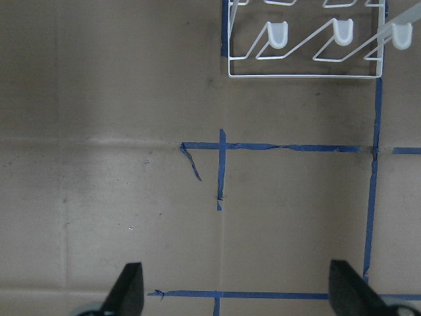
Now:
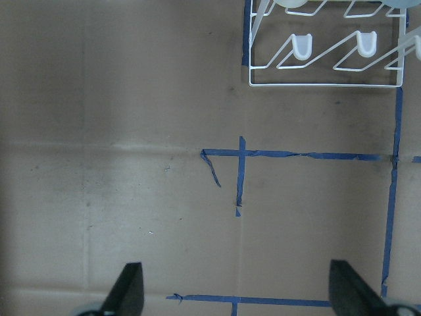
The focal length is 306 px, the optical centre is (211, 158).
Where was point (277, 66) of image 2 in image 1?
[257, 57]
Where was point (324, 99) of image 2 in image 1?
[304, 90]
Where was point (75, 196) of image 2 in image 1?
[51, 193]
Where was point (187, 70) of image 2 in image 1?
[164, 61]
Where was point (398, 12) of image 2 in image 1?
[377, 1]
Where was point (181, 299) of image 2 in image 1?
[162, 295]
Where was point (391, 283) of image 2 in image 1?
[372, 274]
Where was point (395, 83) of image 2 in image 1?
[375, 73]
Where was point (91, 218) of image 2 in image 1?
[68, 215]
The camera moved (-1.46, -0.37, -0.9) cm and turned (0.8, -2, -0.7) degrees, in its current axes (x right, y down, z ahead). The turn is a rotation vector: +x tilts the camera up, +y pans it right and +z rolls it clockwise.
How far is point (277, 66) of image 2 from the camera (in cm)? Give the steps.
Match in image 1: (257, 57)
Lens distortion: small
With the camera's turn undone = (257, 57) rotated by (-0.8, 2, 0.7) degrees = (269, 62)
Disparity in x = 269 - 277 = -8 px, too small to triangulate
Depth by eye ~ 46.3 cm
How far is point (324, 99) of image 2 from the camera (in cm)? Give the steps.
Match in image 1: (304, 90)
Lens distortion: small
With the camera's turn undone = (304, 90) rotated by (-0.8, 2, 0.7) degrees = (316, 95)
Disparity in x = 316 - 324 = -8 px, too small to triangulate
Depth by eye ~ 47.2 cm
